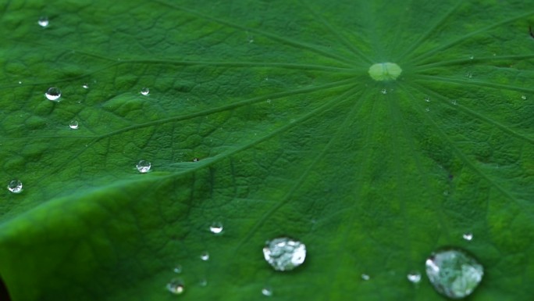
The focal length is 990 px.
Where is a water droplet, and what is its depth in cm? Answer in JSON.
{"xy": [453, 273], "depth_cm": 32.6}
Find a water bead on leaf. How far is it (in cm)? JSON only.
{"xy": [284, 253], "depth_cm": 33.5}
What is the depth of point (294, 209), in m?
0.344
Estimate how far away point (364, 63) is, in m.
0.385
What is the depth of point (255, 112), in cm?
37.2
